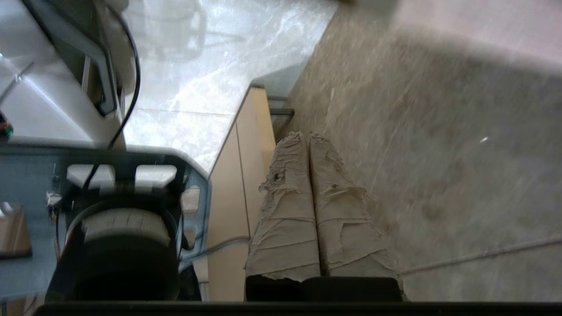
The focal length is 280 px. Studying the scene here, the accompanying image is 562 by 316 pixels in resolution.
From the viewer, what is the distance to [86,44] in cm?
39.8

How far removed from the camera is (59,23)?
35.8 cm

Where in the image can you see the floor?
(438, 176)
